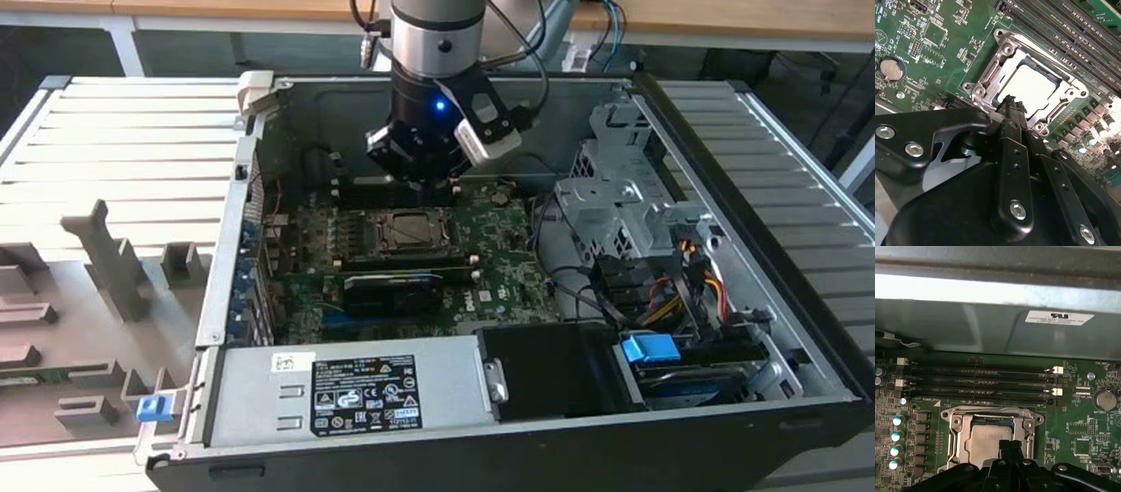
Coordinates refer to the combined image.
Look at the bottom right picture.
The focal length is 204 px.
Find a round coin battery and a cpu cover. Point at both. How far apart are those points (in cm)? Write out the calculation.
Round coin battery: at (1105, 398), depth ~ 20.2 cm
Cpu cover: at (957, 425), depth ~ 19.7 cm
Offset in the image plane ~ 14.8 cm
Depth offset = 20.2 - 19.7 = 0.5 cm
Total distance = sqrt(offset in the image plane**2 + depth offset**2) = sqrt(14.8**2 + 0.5**2) = 14.8 cm
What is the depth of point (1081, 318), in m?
0.097
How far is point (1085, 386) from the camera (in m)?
0.208
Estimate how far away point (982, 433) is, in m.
0.194
